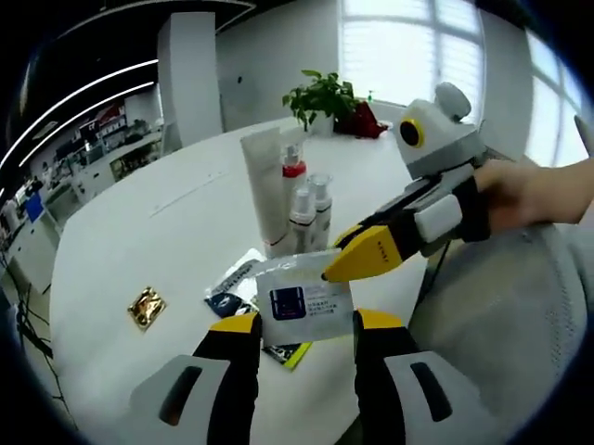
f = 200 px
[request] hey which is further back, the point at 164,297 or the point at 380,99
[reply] point at 380,99
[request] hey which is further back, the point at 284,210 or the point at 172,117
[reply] point at 172,117
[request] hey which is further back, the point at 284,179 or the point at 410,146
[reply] point at 284,179
